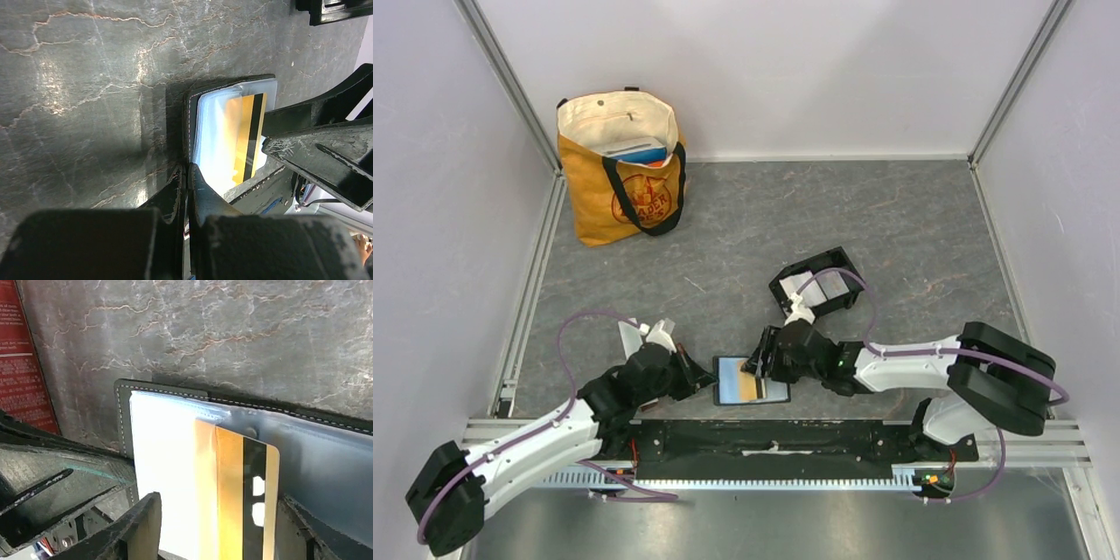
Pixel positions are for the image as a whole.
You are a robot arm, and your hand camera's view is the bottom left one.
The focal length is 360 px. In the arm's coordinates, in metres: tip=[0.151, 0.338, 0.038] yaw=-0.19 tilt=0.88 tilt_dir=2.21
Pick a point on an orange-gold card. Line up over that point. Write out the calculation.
Orange-gold card: at (238, 513)
Spot straight below the gripper: (235, 492)
Error right in the picture ≈ 0.001 m
Error up in the picture ≈ -0.010 m
Picture right, in the arm's axes = (cos(yaw), sin(yaw)) = (cos(-0.19), sin(-0.19)) = (0.982, -0.189)
Picture up, in the arm's axes = (-sin(yaw), cos(yaw)) = (0.189, 0.982)
Move = error right × picture right + error up × picture up = 0.001 × (0.982, -0.189) + (-0.010) × (0.189, 0.982) = (-0.001, -0.010) m
New position = tip + move = (0.151, 0.338) + (-0.001, -0.010) = (0.150, 0.328) m
Distance to move = √((-0.001)² + (-0.010)²) = 0.010 m
Lined up before moving (within 0.02 m)? 0.010 < 0.02, so yes
